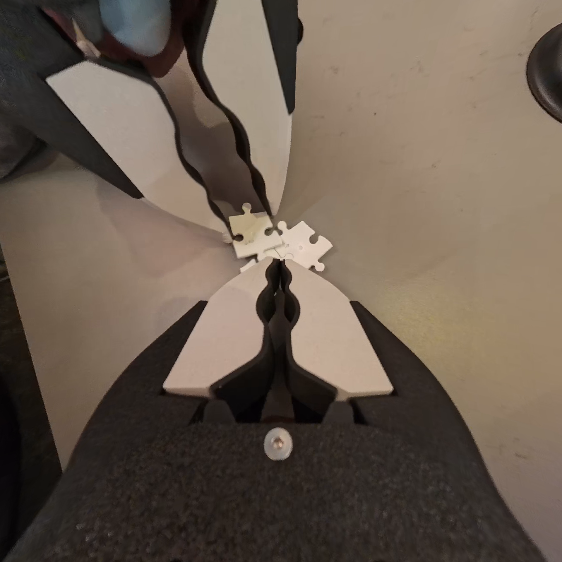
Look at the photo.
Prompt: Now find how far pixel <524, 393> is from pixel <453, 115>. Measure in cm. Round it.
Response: 17cm

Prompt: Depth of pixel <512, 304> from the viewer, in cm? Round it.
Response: 13cm

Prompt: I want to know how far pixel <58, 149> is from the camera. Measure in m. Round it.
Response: 0.08m

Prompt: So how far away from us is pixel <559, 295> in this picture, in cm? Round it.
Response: 13cm

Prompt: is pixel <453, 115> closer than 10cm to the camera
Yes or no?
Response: no

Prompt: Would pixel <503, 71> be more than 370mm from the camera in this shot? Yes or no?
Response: no

